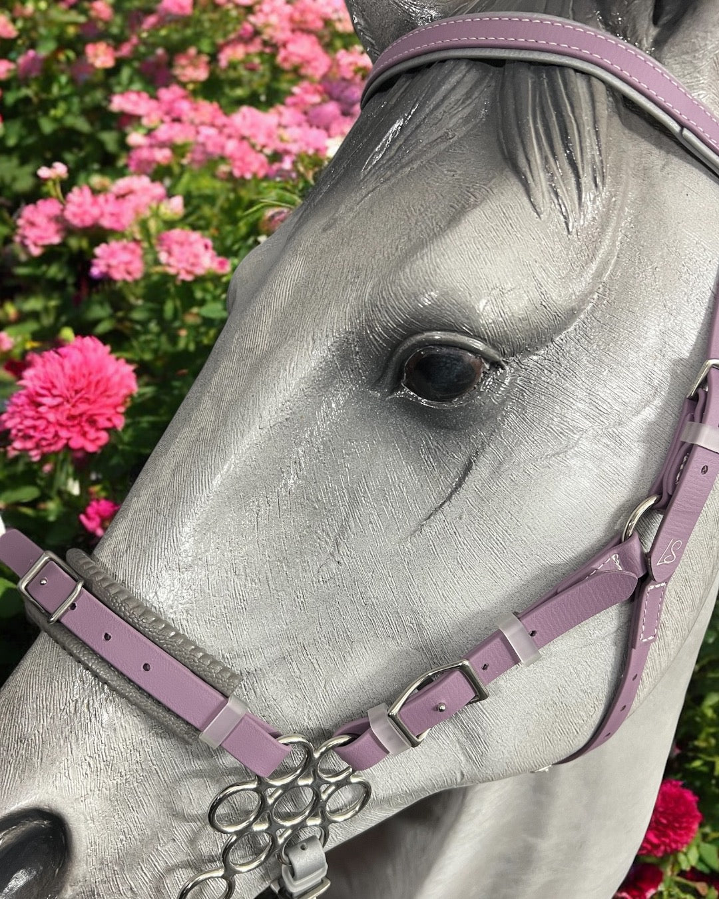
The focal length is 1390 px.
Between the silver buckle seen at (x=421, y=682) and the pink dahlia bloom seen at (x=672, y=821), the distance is 0.620 m.
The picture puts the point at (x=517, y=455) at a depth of 0.709 m.
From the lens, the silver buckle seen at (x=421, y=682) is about 0.725 m away.
